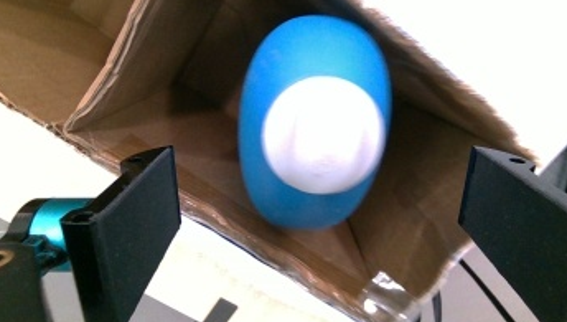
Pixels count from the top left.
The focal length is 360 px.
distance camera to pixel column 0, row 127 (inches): 12
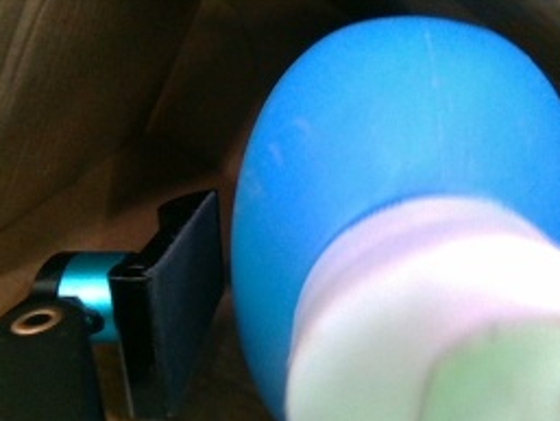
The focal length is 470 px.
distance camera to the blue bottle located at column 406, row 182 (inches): 3
